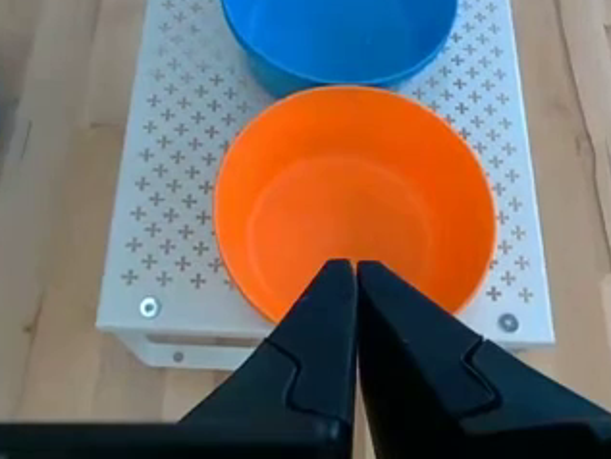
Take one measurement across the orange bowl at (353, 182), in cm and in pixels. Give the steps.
Real size ~ 11.5 cm
Edges: (215, 208), (490, 193)
Size in pixels = sqrt((490 - 215)**2 + (208 - 193)**2) = 275 px
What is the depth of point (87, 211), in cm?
44.6
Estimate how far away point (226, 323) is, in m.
0.294
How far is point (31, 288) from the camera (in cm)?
42.2
